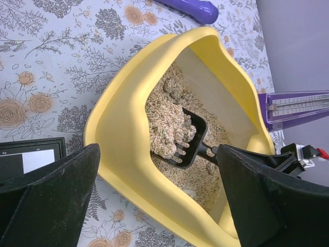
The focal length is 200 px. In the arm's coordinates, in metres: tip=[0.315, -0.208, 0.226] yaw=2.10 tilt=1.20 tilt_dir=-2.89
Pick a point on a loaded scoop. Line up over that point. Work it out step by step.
Loaded scoop: pixel (186, 143)
Going straight down, the gripper lands at: (107, 158)
Error right in the image ≈ 0.149 m
Error up in the image ≈ 0.033 m
Image right, in the arm's axes = (cos(yaw), sin(yaw)) = (cos(2.10), sin(2.10)) = (-0.505, 0.863)
Image up, in the arm's axes = (-sin(yaw), cos(yaw)) = (-0.863, -0.505)
Move = error right × image right + error up × image up = 0.149 × (-0.505, 0.863) + 0.033 × (-0.863, -0.505) = (-0.104, 0.112) m
New position = tip + move = (0.315, -0.208) + (-0.104, 0.112) = (0.211, -0.096) m
Distance to move = √((-0.104)² + 0.112²) = 0.153 m
Lined up already (within 0.02 m)? 0.153 ≥ 0.02, so no
